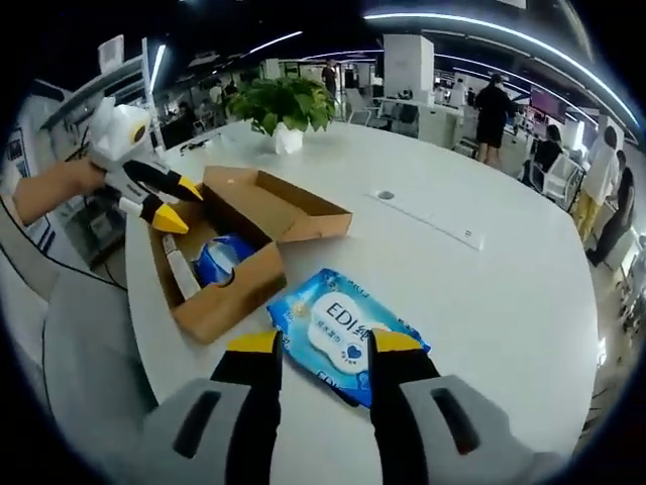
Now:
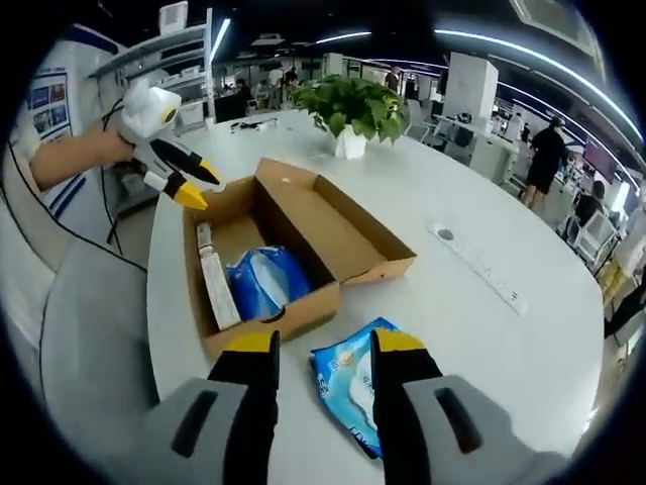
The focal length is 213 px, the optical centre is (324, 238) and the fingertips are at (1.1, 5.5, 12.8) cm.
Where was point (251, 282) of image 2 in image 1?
[210, 263]
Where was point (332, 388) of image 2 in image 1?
[292, 338]
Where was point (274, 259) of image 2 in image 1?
[226, 243]
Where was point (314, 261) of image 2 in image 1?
[258, 235]
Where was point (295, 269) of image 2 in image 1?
[244, 246]
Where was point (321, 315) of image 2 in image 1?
[270, 275]
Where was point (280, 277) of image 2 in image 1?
[231, 254]
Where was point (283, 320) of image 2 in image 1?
[235, 283]
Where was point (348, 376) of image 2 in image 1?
[305, 324]
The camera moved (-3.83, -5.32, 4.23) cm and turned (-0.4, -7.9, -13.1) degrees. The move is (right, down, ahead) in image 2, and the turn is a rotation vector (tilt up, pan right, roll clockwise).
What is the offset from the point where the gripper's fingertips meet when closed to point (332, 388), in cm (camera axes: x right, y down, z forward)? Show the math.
Same point in image 1: (292, 338)
Lens distortion: too large to triangulate
Depth by eye ~ 18.1 cm
Right of the camera ~ 0.9 cm
Down from the camera ~ 15.6 cm
Offset = (right, down, depth) - fingertips = (0.9, 15.6, 18.1) - (1.1, 5.5, 12.8) = (-0.2, 10.1, 5.3) cm
Would the fingertips close on that exact spot? no
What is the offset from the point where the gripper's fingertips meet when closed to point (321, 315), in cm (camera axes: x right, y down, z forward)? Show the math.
Same point in image 1: (270, 275)
Lens distortion: small
With the camera's turn undone = (270, 275) rotated by (0.4, 7.9, 13.1) degrees = (294, 263)
Parallax in y = 263 - 315 = -52 px
Pixels from centre = 263 - 238 = 25 px
Depth = (focal length * move down - pixels from centre * move ahead) / parallax = (213 * (-5.32) - 25 * 4.23) / (-52) = (-1133.16 - 105.75) / (-52) = -1238.91 / (-52) = 23.8 cm
Right of the camera ~ -0.3 cm
Down from the camera ~ 9.0 cm
Offset = (right, down, depth) - fingertips = (-0.3, 9.0, 23.8) - (1.1, 5.5, 12.8) = (-1.4, 3.5, 11.0) cm
Would the fingertips close on that exact spot? no
